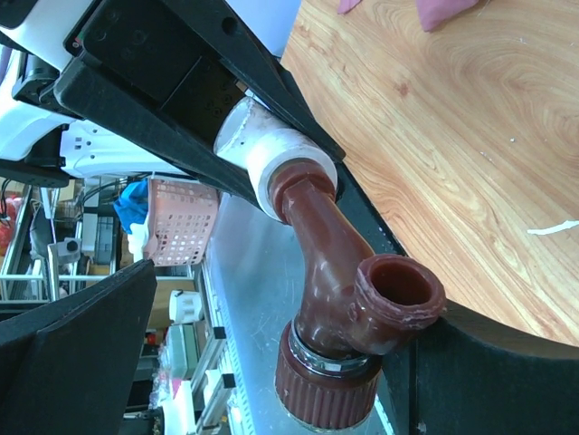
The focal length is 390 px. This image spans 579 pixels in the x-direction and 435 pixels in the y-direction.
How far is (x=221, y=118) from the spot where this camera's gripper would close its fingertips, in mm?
117

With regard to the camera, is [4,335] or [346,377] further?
[346,377]

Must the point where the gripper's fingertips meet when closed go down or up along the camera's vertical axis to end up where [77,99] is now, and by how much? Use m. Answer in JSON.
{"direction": "up", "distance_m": 0.071}

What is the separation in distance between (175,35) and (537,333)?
0.29 meters

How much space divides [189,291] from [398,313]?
420.3 cm

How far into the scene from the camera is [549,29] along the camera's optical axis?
27.9cm

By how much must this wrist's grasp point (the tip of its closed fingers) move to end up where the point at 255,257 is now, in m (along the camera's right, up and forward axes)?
(-0.053, -0.057, 0.584)

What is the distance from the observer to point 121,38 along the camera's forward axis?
0.579 ft

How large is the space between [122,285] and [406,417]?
90mm

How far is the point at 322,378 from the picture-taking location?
0.11m

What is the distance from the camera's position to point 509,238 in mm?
293

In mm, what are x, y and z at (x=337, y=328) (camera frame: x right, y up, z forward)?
(12, -28, 97)

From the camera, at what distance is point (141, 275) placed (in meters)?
0.13

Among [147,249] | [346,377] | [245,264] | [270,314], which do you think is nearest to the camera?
[346,377]

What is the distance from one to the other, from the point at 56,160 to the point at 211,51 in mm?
372

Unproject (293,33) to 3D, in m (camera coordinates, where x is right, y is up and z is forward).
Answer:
(0.007, 0.315, 0.666)

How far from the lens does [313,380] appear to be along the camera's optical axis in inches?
4.20

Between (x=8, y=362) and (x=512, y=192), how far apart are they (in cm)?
31.6

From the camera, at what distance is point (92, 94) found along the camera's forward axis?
169 millimetres

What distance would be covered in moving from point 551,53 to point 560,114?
0.04m

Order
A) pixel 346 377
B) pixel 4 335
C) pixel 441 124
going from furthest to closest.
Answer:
pixel 441 124 > pixel 346 377 > pixel 4 335

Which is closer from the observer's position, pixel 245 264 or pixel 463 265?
pixel 463 265

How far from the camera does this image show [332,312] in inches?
3.85

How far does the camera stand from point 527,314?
277 millimetres

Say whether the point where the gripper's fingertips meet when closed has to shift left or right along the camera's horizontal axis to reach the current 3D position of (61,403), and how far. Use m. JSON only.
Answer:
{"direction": "left", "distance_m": 0.039}

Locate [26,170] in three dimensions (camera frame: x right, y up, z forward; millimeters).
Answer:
(-321, 57, 459)

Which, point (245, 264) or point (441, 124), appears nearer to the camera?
point (441, 124)
